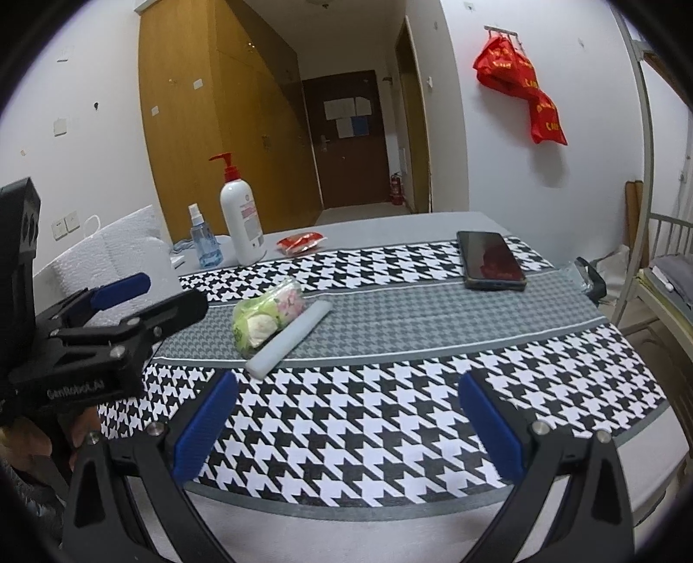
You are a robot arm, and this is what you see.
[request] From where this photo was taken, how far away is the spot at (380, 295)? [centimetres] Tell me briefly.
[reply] Roughly 30.0 cm from the viewpoint.
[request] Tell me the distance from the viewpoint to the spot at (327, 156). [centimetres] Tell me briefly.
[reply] Depth: 348.4 cm.
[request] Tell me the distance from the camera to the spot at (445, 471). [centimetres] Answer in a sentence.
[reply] The depth is 12.5 cm.
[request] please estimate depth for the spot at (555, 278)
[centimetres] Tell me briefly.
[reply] Somewhere near 26.8 cm.
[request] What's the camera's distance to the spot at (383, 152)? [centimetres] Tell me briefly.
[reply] Roughly 339.5 cm.
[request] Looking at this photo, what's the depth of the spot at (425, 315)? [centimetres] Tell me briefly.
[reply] Approximately 25.7 cm.
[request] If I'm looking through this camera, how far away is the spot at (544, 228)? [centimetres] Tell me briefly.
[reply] Maybe 120.0 cm.
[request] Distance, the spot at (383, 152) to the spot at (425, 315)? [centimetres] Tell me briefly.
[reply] roughly 378.2 cm
